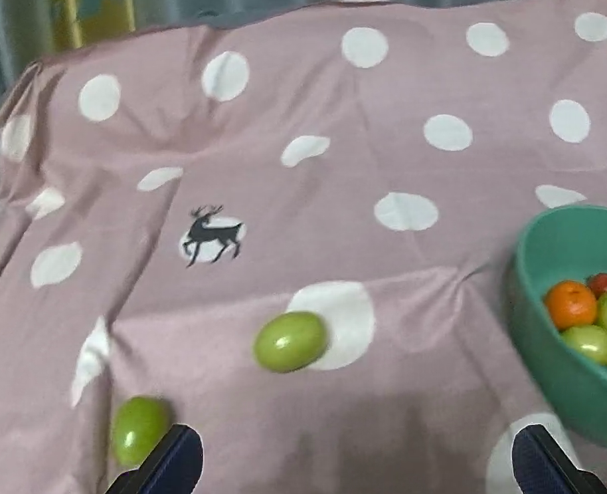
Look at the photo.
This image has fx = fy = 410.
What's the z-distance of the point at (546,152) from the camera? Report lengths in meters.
0.509
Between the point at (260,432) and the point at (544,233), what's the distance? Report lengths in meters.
0.250
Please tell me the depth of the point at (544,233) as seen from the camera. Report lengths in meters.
0.272
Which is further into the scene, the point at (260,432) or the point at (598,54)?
point at (598,54)
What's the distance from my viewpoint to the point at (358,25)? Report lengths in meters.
0.554
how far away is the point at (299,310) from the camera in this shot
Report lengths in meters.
0.290
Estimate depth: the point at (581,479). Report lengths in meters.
0.063
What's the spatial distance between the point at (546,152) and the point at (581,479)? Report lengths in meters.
0.564
